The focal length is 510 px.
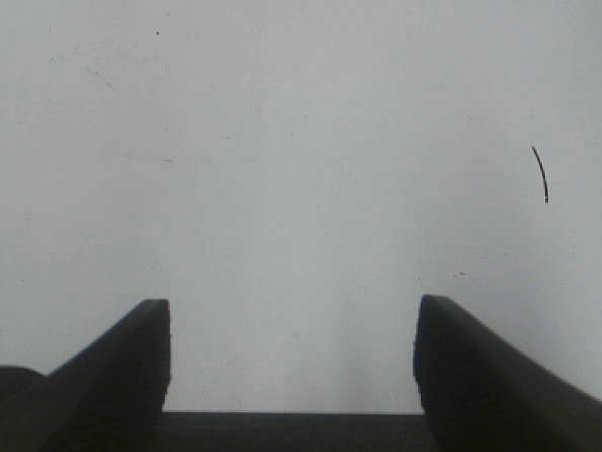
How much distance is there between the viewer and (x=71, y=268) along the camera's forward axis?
331 mm

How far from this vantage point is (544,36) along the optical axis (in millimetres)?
399

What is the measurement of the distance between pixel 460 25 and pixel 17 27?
0.343 metres

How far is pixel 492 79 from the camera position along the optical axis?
0.384 metres

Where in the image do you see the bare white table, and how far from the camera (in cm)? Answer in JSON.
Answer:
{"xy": [292, 129], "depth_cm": 36.7}

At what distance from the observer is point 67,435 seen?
0.069 m

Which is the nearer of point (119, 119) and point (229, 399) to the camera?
point (229, 399)

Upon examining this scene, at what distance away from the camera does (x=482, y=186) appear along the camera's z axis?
0.358 meters

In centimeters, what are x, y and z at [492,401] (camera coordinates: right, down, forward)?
(3.1, 2.8, 8.5)

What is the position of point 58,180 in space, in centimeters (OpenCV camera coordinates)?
(-16.7, -3.1, 34.9)

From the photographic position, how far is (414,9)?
0.400 meters

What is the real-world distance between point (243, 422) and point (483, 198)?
0.707 ft

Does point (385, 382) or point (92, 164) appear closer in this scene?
point (385, 382)

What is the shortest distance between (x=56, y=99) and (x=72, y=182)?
6.9 cm

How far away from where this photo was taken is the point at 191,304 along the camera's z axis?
32.6cm

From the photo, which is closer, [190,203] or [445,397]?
[445,397]

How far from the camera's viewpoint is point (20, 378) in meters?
0.312

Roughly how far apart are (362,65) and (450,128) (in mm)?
82
